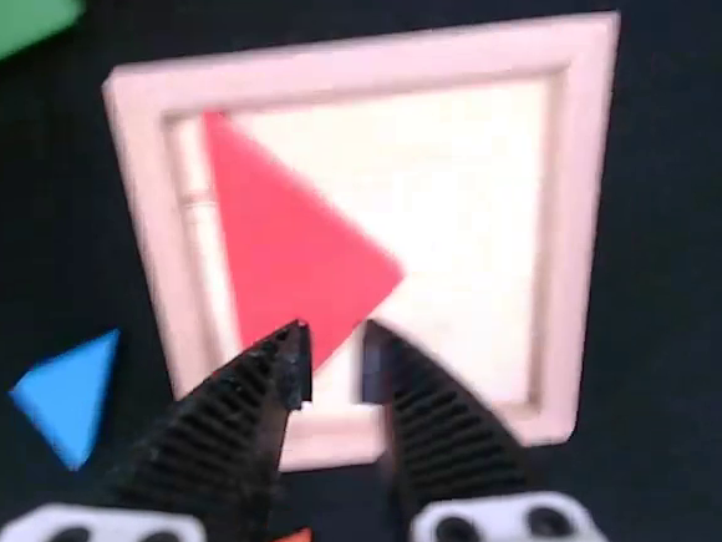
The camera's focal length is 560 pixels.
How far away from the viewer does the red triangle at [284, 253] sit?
Roughly 0.160 metres from the viewpoint.
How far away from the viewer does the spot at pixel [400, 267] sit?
Roughly 0.165 metres from the viewpoint.
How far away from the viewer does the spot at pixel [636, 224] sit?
Roughly 0.168 metres from the viewpoint.
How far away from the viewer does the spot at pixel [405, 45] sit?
Roughly 0.141 metres from the viewpoint.
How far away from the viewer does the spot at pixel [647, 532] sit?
Roughly 0.221 metres from the viewpoint.
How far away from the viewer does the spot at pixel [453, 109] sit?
Roughly 0.148 metres from the viewpoint.
